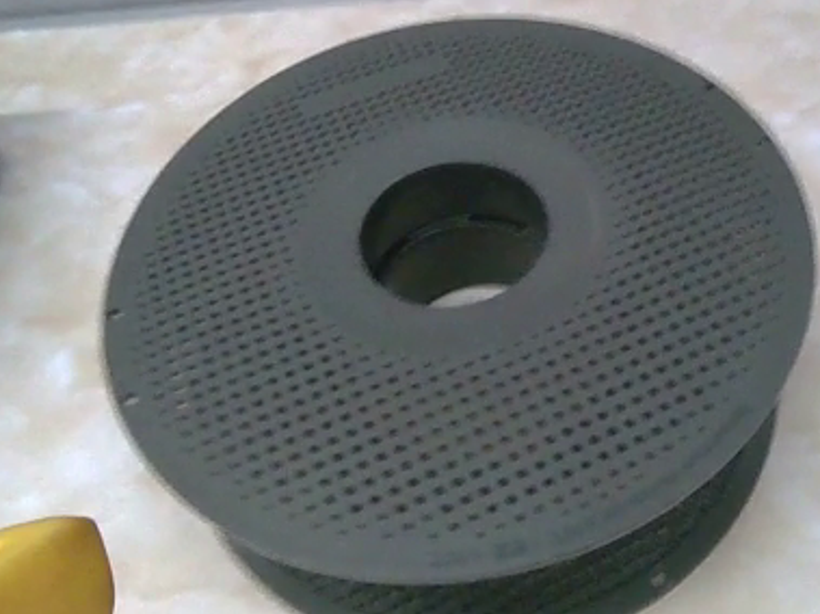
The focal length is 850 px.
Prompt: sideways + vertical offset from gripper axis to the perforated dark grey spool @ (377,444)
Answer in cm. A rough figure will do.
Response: Go 3 centimetres to the left and 6 centimetres down.

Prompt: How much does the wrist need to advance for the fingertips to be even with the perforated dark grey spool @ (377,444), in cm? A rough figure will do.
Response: Roughly 9 centimetres ahead of the tips.

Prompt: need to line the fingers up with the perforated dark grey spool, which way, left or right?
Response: I'd say left.

